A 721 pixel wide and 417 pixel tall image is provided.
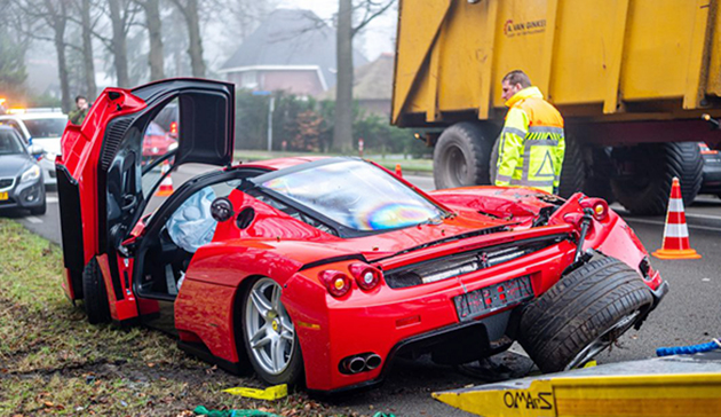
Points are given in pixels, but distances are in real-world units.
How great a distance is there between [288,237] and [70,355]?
1.60 m

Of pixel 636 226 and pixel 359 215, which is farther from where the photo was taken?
pixel 636 226

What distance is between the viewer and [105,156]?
578cm

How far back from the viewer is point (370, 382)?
402cm

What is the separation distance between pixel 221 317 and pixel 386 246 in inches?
39.9

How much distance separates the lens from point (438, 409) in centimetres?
412

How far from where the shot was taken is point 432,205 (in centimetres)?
514

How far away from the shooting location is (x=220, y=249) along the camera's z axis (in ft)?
15.3

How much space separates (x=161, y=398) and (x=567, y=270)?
212 centimetres

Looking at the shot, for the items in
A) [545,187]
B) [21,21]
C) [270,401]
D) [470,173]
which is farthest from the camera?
[21,21]

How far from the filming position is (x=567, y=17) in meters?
10.9

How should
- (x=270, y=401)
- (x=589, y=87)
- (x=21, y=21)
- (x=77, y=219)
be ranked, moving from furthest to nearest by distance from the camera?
1. (x=21, y=21)
2. (x=589, y=87)
3. (x=77, y=219)
4. (x=270, y=401)

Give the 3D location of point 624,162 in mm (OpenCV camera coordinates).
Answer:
(3617, -636, 12070)

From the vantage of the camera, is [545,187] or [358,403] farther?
[545,187]

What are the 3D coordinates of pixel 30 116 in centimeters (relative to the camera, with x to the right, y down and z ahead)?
(-752, -210, 2006)

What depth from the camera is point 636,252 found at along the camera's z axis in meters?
4.77

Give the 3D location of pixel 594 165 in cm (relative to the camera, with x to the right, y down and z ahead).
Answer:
(328, -60, 1234)

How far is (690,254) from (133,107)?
18.0ft

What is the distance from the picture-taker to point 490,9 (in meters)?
12.1

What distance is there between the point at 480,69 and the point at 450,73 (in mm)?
768

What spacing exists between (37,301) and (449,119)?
27.2 ft

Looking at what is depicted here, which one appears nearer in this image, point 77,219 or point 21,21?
point 77,219

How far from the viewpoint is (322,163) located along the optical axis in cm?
524
